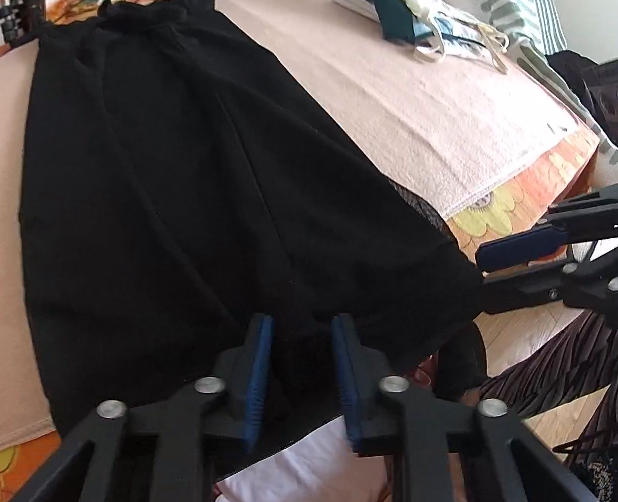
Give the depth of the black garment at (181, 183) relative to the camera. Report lengths in cm. No need to be exact. Answer: The black garment at (181, 183) sits about 16 cm away.
Find the pink blanket and give the pixel. Answer: (415, 98)
I'd like the distance from the camera to the spot at pixel (493, 158). Report lengths in cm. No need to be exact. Answer: It's roughly 25 cm from the lens.
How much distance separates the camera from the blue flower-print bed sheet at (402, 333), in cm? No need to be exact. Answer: I can't answer that: there isn't a blue flower-print bed sheet in the photo.
